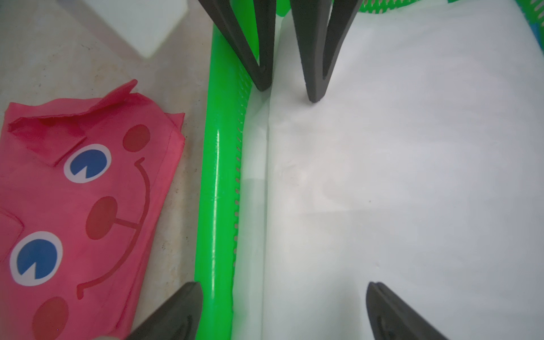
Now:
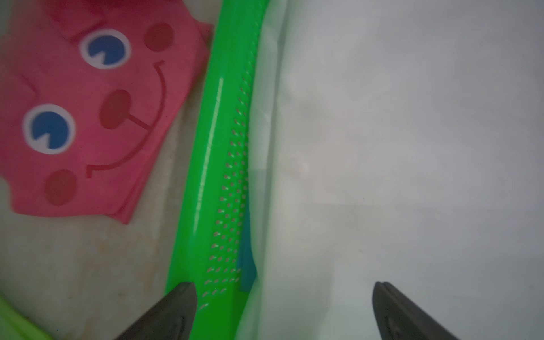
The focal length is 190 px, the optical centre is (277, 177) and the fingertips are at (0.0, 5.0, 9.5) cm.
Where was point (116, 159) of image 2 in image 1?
[107, 269]
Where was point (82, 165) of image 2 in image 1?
[72, 286]
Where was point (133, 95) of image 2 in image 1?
[118, 199]
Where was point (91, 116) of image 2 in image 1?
[77, 232]
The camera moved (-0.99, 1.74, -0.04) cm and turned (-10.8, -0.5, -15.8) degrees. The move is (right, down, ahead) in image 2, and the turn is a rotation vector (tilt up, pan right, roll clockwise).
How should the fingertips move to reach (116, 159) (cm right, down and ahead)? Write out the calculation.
Match in image 1: (107, 269)
Lens distortion: small, but non-square pixels can throw off triangulation
Depth: about 19.1 cm
Right of the camera = (x - centre x) * depth / focal length = (116 - 277) * 19.1 / 190 = -16.2 cm
Down from the camera = (y - centre y) * depth / focal length = (159 - 177) * 19.1 / 190 = -1.8 cm
From the fingertips = (right, down, depth) - fingertips = (-16.2, -1.8, 19.1) - (0.0, 5.0, 9.5) = (-16.2, -6.8, 9.6) cm
Between the fingers? no
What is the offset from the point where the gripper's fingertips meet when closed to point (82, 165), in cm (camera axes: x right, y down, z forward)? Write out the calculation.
Match in image 1: (72, 286)
Lens distortion: small, but non-square pixels can throw off triangulation
Depth: about 18.9 cm
Right of the camera = (x - centre x) * depth / focal length = (82 - 277) * 18.9 / 190 = -19.4 cm
Down from the camera = (y - centre y) * depth / focal length = (165 - 177) * 18.9 / 190 = -1.2 cm
From the fingertips = (right, down, depth) - fingertips = (-19.4, -1.2, 18.9) - (0.0, 5.0, 9.5) = (-19.4, -6.2, 9.4) cm
Between the fingers? no
